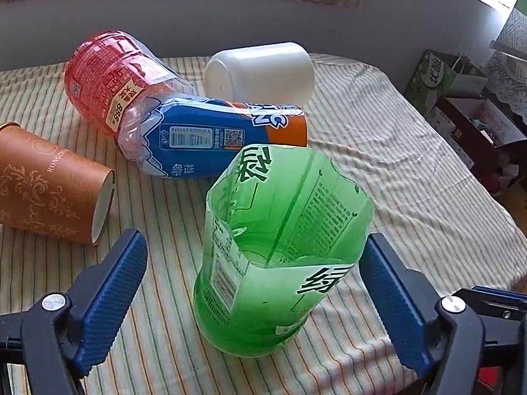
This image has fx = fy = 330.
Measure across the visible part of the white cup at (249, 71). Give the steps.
True size: about 11.0 cm
Endpoints: (204, 68), (314, 76)
Apparent size = sqrt((314 - 204)^2 + (76 - 68)^2) = 110 px
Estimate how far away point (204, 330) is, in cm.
15.6
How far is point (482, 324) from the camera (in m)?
0.060
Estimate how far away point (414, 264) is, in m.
0.241
